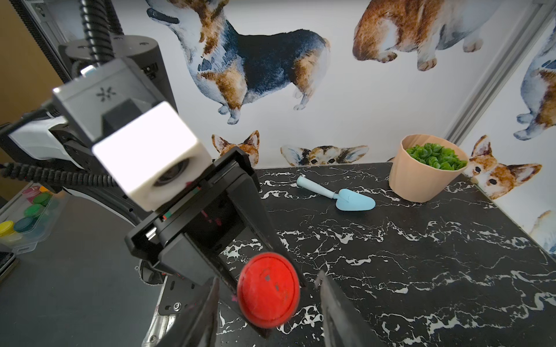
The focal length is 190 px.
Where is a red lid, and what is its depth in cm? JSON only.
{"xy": [269, 282], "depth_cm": 9.8}
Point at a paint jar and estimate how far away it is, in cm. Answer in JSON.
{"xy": [41, 199], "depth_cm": 48.6}
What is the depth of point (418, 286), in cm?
36.9
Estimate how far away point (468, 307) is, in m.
0.345
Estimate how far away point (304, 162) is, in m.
0.669
